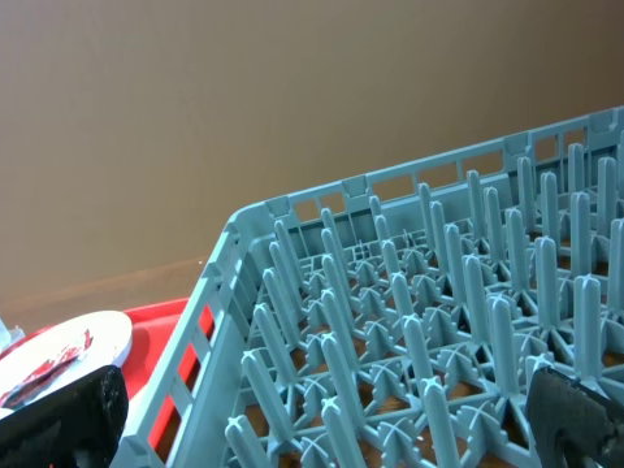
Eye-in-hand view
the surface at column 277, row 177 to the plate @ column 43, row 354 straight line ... 36 centimeters
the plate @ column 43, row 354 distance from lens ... 48 centimeters
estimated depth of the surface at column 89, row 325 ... 51 centimeters
